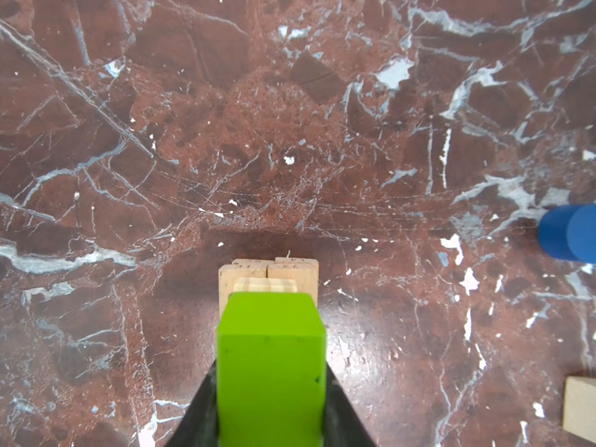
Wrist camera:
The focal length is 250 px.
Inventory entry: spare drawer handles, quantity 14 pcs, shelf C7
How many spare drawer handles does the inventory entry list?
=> The entry lists 14 pcs.
If I'm looking through this camera, how far away is the spot at (x=61, y=286), in cm?
=> 14.6 cm
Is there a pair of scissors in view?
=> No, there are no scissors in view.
Based on this photo, what's the distance between the lime-green oblong wood block at pixel (x=271, y=367) and the spot at (x=301, y=350), in cm?
=> 0.9 cm
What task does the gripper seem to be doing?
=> It seems to be stacking blocks, with a green one held over some plain wooden ones.
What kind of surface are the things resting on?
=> Reddish-brown marble with pale veins
Could you estimate how far the lime-green oblong wood block at pixel (x=271, y=367) is from the camera, in cm?
=> 6.6 cm
